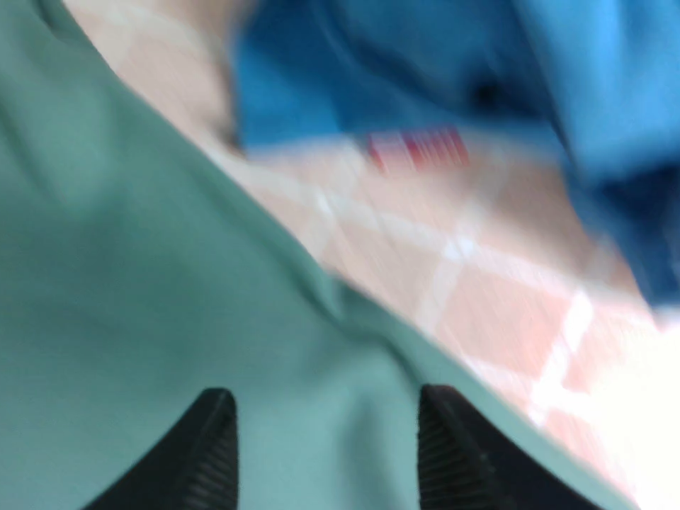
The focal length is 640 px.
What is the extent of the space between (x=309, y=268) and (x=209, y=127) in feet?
0.20

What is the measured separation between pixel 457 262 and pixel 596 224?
4.9 centimetres

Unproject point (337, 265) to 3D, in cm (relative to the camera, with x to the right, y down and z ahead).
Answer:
(-0.1, 0.4, 21.9)

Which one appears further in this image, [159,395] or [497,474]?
[159,395]

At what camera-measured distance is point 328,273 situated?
218mm

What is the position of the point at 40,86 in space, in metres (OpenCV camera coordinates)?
(-0.100, -0.056, 0.212)

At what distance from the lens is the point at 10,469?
0.20 meters

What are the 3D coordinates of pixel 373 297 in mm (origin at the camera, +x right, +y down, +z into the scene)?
(11, 14, 217)

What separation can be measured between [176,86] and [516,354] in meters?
0.15

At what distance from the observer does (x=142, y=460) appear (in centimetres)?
8.8

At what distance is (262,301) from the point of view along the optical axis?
0.21 meters

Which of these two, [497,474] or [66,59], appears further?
[66,59]

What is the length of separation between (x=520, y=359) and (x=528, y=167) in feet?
0.22

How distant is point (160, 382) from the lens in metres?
0.21

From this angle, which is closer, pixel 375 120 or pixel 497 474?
pixel 497 474

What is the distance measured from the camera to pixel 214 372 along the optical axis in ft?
0.68

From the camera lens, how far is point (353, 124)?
221mm

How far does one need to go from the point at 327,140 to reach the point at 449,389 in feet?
0.42

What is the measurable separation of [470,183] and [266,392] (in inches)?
3.90

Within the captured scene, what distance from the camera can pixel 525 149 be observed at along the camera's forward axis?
22.6cm

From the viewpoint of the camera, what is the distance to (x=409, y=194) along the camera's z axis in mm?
223
